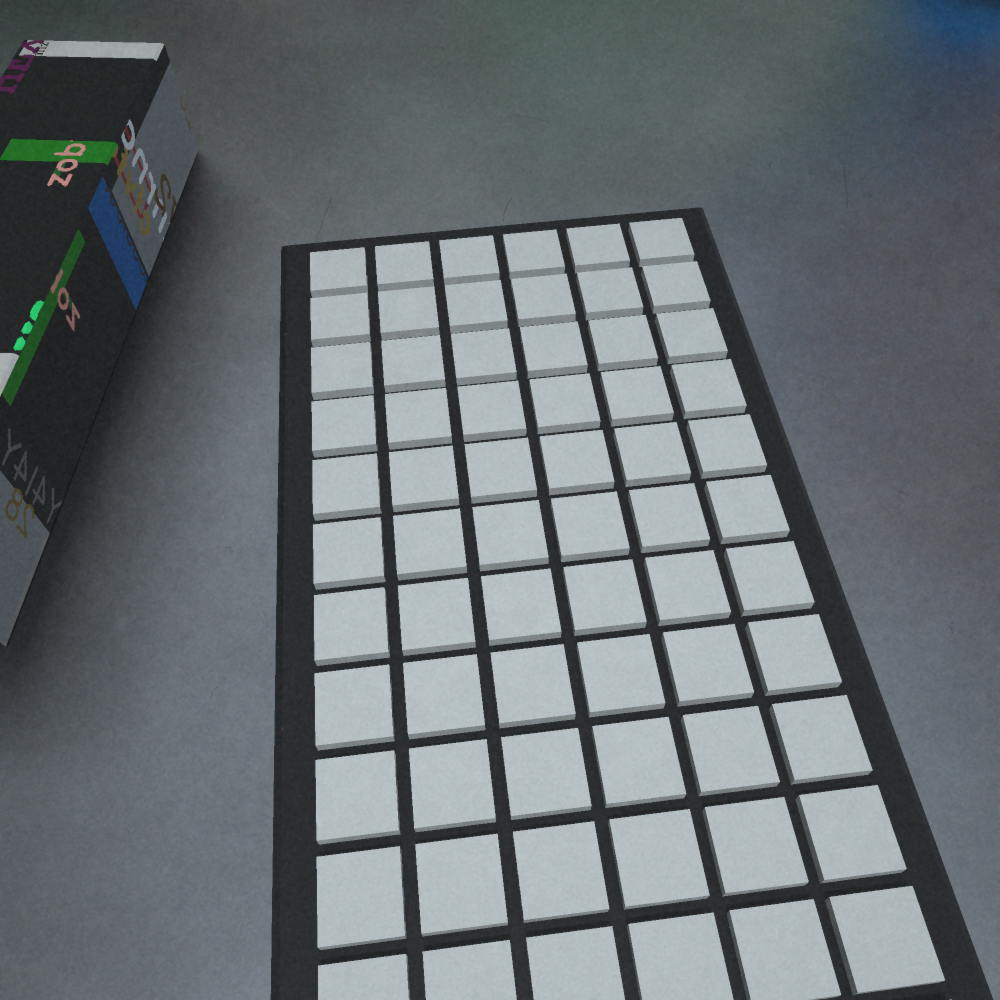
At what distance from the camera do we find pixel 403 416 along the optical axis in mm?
239

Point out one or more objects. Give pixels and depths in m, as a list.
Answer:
- keyboard (570,646): 0.206 m

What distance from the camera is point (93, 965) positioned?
18.5 cm

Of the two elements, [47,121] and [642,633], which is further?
[47,121]

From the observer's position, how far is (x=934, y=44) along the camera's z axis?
1.176 feet

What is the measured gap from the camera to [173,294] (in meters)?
0.289

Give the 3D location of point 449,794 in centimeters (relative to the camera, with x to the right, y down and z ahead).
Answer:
(-1.0, 5.9, 18.6)

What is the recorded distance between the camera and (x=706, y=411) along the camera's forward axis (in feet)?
0.787

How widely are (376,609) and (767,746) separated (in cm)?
8.8

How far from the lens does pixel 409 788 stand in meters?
0.189

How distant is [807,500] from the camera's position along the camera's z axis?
0.228 metres

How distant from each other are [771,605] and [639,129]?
0.199m

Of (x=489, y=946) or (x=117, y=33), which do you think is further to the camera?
(x=117, y=33)

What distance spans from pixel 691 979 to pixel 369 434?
5.53 inches

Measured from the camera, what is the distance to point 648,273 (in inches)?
10.51

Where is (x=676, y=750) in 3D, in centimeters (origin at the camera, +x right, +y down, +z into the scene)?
(3.6, 5.2, 19.3)

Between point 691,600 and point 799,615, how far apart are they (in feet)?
0.081

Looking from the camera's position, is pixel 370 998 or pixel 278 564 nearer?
pixel 370 998
